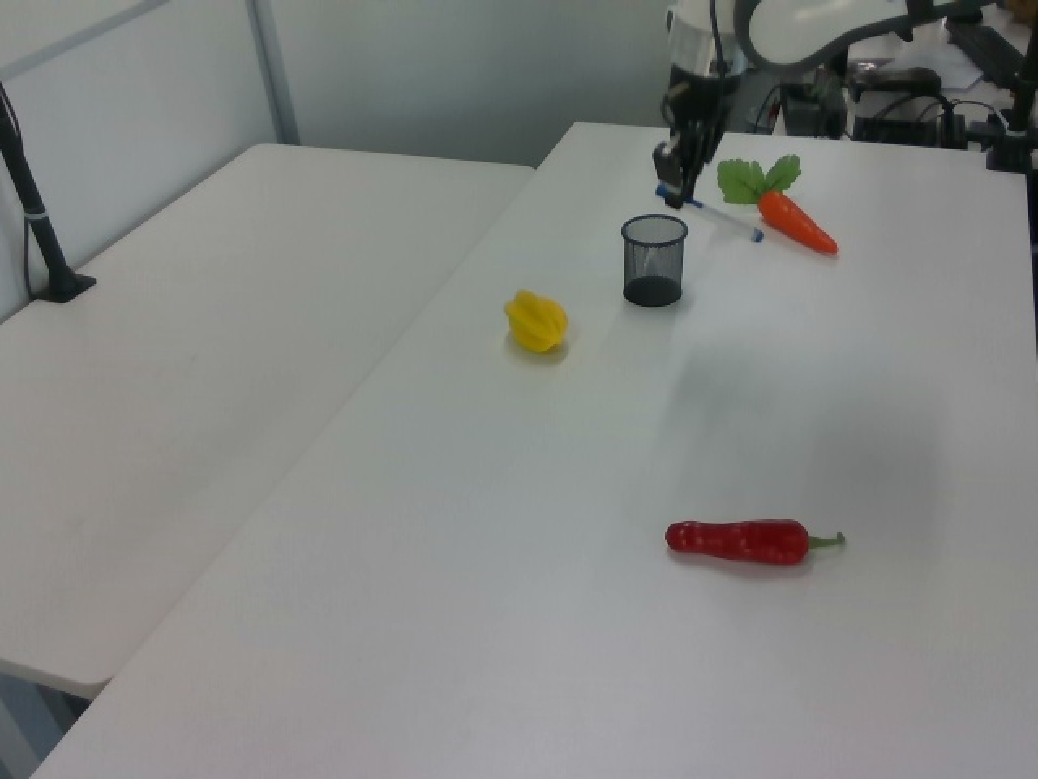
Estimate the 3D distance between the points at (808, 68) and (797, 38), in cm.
4.0
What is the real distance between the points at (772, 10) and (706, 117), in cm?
20.1
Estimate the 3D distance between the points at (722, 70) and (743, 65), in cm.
3.5
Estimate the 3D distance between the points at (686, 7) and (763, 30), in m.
0.143
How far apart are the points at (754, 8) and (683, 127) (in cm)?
20.7
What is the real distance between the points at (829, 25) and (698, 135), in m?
0.246
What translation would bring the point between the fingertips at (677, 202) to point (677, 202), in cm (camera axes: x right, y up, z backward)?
-0.3, -0.4, 2.0
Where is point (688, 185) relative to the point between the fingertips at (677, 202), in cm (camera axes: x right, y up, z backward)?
1.2, 1.7, 1.1
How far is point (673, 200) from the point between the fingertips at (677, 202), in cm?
2.7
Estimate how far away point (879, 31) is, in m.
0.871
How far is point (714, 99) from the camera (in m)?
1.062
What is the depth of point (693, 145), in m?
1.114
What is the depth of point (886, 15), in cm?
86.0
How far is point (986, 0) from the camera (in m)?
0.834
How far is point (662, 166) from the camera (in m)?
1.114
